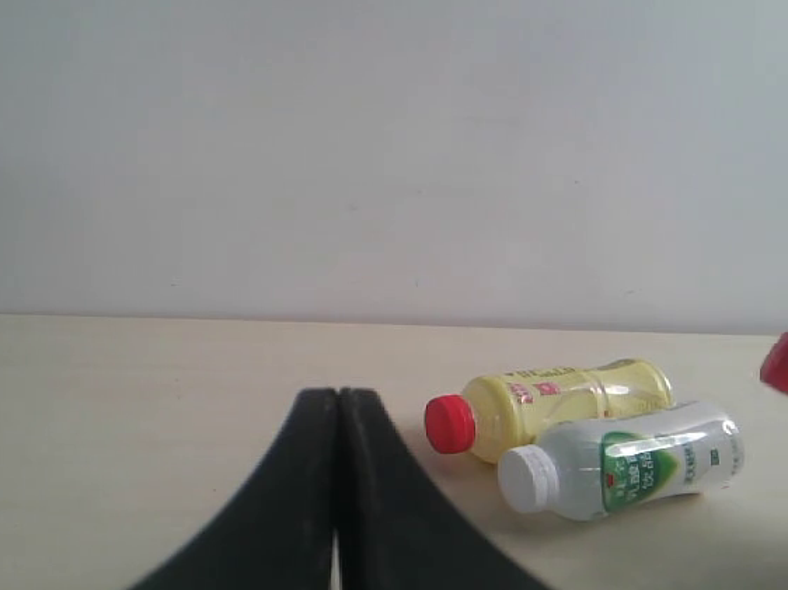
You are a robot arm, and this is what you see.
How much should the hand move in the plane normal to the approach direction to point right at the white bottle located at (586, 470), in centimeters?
15.5 centimeters right and 20.7 centimeters down

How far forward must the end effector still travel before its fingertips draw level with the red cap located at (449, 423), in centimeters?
31.7 centimeters

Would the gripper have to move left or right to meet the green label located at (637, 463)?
right

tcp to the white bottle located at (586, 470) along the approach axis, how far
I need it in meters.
0.260 meters

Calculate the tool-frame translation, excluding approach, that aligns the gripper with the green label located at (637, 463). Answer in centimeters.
19.1 centimeters right and 20.9 centimeters down

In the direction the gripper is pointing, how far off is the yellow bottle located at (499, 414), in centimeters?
31.8 centimeters

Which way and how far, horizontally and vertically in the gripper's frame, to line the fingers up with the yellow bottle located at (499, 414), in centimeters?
11.4 centimeters right and 20.4 centimeters down

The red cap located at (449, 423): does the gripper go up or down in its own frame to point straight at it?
down

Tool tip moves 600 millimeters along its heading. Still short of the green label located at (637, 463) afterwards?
no

